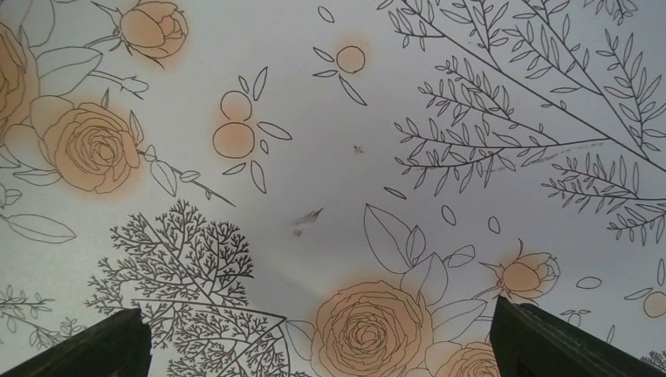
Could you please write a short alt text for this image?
Gripper fingers over a floral-patterned surface
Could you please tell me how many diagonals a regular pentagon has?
Five diagonals
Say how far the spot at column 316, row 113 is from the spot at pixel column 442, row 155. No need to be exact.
approximately 0.04 metres
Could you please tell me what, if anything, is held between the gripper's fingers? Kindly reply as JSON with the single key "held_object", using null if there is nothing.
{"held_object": null}
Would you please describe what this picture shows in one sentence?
The picture looks onto a pale surface decorated with black line drawings of orange-tinted flowers, round berries and leafy branches, with a few small marks near the middle and two dark gripper fingers at the bottom corners.
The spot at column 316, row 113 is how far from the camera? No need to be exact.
approximately 0.11 metres
